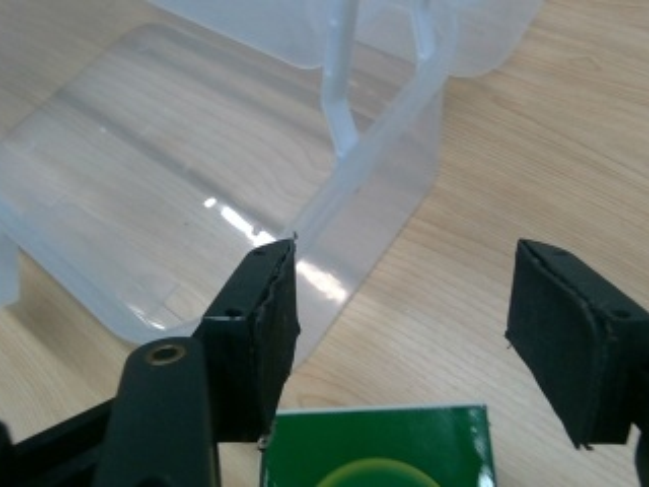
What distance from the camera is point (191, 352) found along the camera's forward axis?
70 millimetres

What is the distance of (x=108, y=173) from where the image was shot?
0.324m

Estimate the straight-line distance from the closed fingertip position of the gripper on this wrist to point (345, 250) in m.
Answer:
0.146

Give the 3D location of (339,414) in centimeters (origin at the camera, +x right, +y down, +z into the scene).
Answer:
(0.5, 5.5, 14.2)

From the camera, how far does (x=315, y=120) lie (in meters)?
0.307

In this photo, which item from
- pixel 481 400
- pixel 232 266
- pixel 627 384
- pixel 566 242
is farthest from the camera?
pixel 232 266

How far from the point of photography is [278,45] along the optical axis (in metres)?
0.348

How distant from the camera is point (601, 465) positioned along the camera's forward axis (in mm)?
182

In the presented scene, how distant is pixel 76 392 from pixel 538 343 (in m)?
0.251

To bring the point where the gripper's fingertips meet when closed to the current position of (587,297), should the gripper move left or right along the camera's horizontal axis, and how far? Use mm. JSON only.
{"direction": "right", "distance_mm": 25}

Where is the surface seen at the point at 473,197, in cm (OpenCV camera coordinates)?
(8.9, -2.7, 25.4)

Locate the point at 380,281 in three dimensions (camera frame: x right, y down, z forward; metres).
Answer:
(0.031, 0.021, 0.244)

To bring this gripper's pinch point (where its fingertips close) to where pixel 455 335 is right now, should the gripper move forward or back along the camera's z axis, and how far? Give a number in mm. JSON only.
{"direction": "forward", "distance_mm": 110}

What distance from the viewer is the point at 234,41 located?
0.364 meters

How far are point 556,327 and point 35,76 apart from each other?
0.453 meters

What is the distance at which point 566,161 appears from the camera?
25.2 cm

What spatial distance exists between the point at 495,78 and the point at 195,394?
29.8cm

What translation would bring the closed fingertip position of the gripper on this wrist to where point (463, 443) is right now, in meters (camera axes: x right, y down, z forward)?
(0.023, 0.055, 0.021)

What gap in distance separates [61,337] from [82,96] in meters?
0.202

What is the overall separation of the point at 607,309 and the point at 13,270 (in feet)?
0.804

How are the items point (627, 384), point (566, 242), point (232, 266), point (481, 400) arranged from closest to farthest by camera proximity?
point (627, 384) → point (481, 400) → point (566, 242) → point (232, 266)

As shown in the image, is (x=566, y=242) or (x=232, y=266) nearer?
(x=566, y=242)

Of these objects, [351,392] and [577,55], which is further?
[577,55]

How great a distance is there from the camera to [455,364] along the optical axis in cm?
21.5

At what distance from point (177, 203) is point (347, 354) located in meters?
0.152

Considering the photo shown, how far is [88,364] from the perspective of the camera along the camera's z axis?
258 millimetres

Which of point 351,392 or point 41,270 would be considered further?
point 41,270
